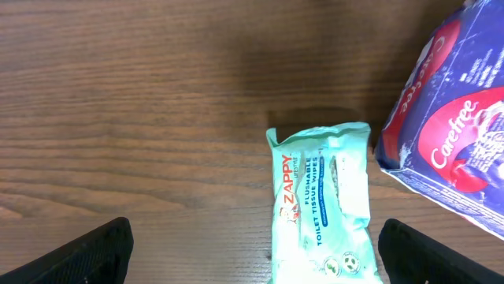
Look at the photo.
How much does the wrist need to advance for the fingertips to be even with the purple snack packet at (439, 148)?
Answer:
5.8 centimeters
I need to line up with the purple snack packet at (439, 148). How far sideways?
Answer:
Right 10.7 centimeters
